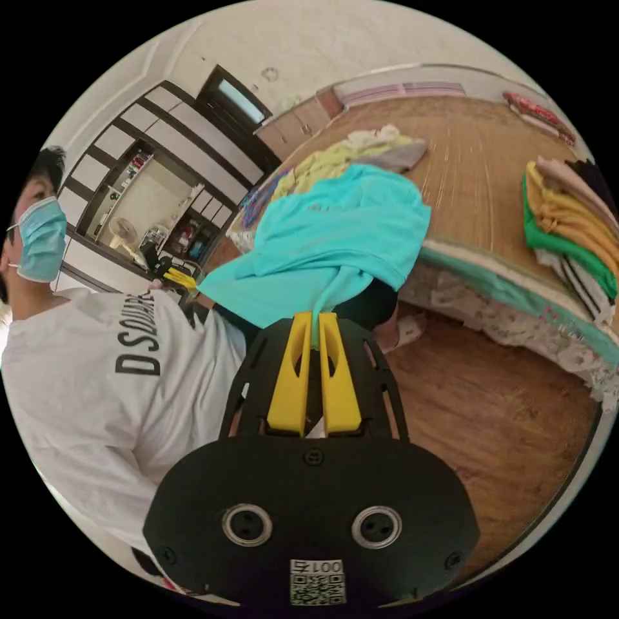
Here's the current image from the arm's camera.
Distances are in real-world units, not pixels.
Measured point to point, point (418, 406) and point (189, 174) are 4.26 metres apart.
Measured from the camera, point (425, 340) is 0.80 metres away.
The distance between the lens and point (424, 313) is 0.83 metres.
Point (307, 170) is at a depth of 0.80 metres.
